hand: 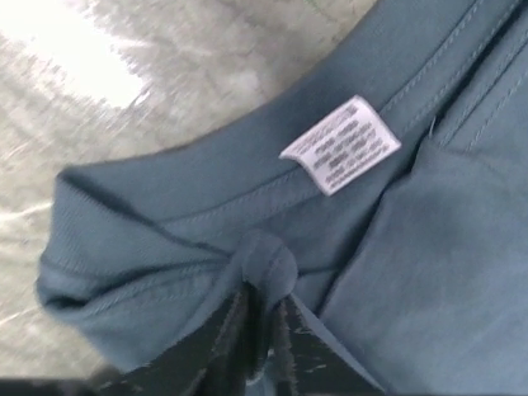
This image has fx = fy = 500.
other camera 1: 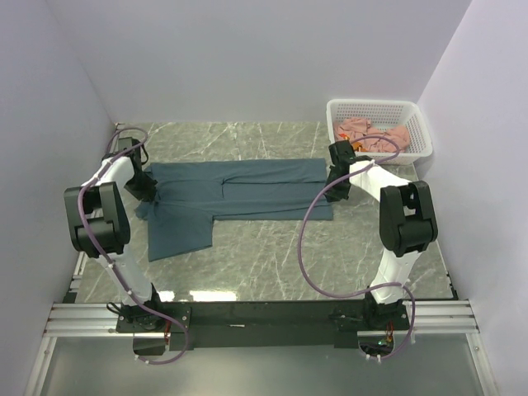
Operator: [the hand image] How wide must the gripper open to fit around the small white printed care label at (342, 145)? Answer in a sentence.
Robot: Width-wise, the small white printed care label at (342, 145) comes in at 2.6 centimeters.
